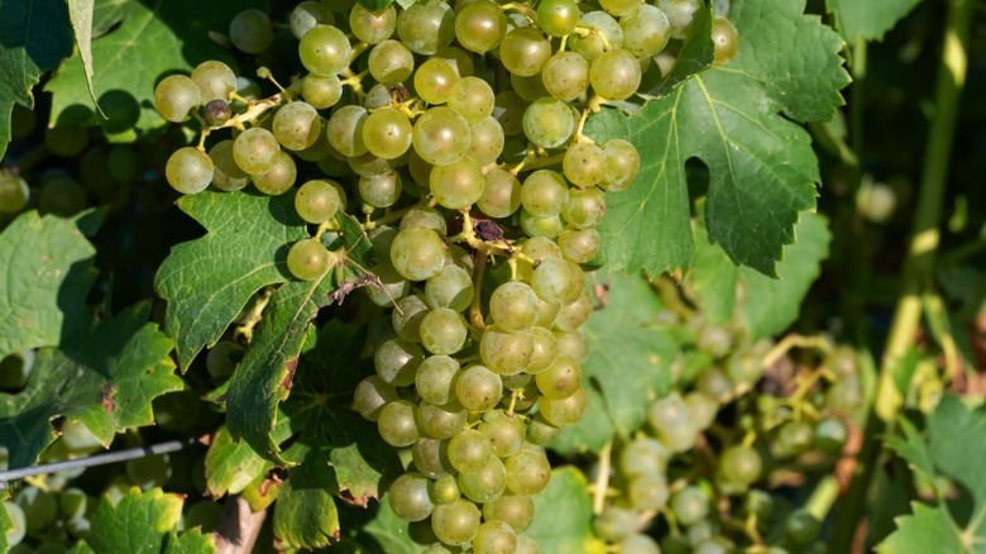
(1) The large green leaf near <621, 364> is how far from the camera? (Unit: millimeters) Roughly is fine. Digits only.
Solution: 523
